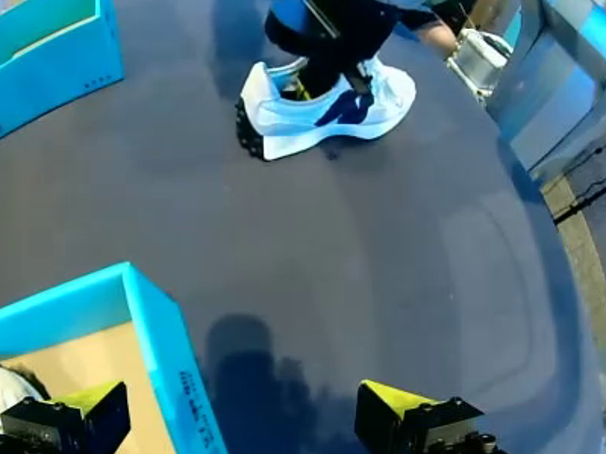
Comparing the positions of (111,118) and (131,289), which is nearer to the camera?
(131,289)

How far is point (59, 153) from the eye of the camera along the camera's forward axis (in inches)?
14.86

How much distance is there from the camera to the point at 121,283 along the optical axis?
0.664ft

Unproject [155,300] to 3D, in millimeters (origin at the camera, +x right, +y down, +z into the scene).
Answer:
(-115, 57, 227)

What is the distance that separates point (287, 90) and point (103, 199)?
0.275 meters

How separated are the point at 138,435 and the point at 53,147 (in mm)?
437

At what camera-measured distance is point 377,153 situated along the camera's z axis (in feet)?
1.472

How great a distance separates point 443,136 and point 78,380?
24.64 inches

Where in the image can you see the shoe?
(12,401)

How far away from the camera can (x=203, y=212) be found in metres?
0.369

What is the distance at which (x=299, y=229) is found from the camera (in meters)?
0.378

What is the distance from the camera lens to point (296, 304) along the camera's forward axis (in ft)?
1.116

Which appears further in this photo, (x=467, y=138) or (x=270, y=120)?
(x=467, y=138)

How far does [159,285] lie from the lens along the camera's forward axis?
0.324 meters

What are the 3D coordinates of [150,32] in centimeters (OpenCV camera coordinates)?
(-29.0, -42.1, 52.5)

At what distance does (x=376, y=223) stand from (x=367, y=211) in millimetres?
19

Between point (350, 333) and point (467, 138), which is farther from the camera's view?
point (467, 138)

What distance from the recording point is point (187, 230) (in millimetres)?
356
